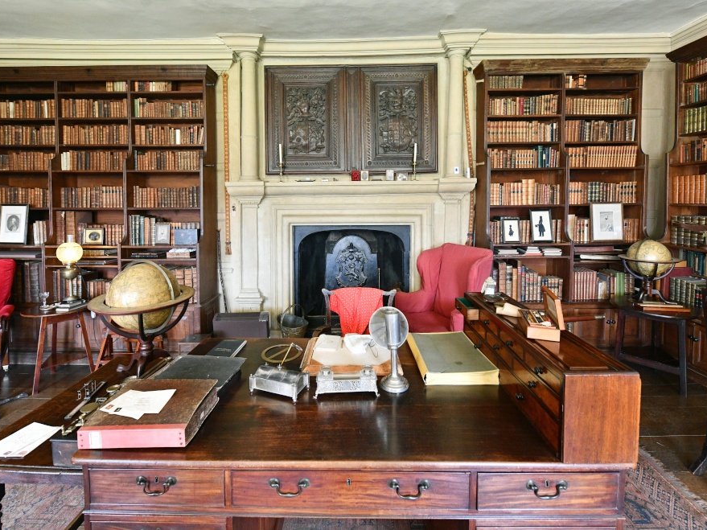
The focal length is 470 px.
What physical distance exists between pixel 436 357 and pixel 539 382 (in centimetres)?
58

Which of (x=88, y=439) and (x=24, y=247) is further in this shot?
(x=24, y=247)

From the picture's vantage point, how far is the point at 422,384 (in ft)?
5.72

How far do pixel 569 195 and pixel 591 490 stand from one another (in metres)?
4.08

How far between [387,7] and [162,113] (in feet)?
7.96

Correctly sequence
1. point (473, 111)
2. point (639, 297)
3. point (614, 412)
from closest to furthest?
point (614, 412)
point (639, 297)
point (473, 111)

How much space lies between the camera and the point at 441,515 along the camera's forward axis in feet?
4.17

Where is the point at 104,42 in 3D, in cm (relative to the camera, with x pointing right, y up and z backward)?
(-257, 230, -481)

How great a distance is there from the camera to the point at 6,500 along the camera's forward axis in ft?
7.93

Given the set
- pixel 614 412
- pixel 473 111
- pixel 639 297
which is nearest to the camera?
pixel 614 412

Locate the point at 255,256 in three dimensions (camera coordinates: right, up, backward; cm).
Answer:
(-105, 9, -499)

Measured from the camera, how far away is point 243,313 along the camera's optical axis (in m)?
4.64

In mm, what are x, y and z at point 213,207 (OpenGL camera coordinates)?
(-1485, 615, -4958)

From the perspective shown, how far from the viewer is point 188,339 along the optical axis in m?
4.29

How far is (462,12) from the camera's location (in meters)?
4.21

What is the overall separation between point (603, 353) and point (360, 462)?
0.81 meters

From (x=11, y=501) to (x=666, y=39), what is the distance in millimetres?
6497

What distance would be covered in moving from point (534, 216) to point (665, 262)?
1239 millimetres

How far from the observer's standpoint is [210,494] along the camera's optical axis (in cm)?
127

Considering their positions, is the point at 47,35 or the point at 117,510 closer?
the point at 117,510

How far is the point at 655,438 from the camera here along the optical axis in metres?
3.05

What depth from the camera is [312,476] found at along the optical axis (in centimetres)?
126

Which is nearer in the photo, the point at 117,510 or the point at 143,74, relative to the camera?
the point at 117,510
